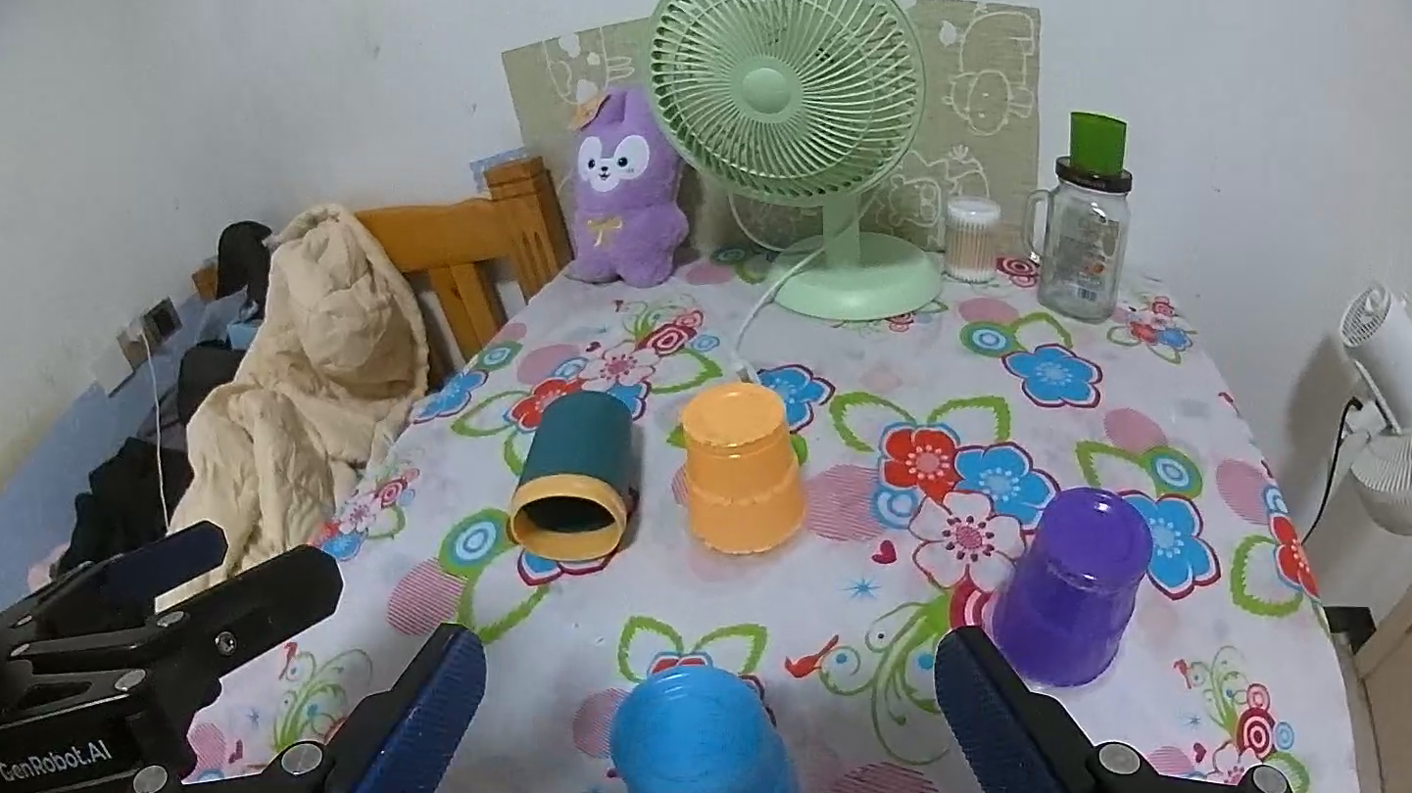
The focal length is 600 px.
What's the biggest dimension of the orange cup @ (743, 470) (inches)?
About 4 inches.
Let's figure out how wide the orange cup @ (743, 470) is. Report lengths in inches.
About 2 inches.
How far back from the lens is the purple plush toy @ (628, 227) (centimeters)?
About 59 centimeters.
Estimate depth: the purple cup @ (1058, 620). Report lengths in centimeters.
About 21 centimeters.
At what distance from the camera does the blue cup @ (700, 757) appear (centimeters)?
About 17 centimeters.
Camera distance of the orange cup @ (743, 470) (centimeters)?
About 29 centimeters.
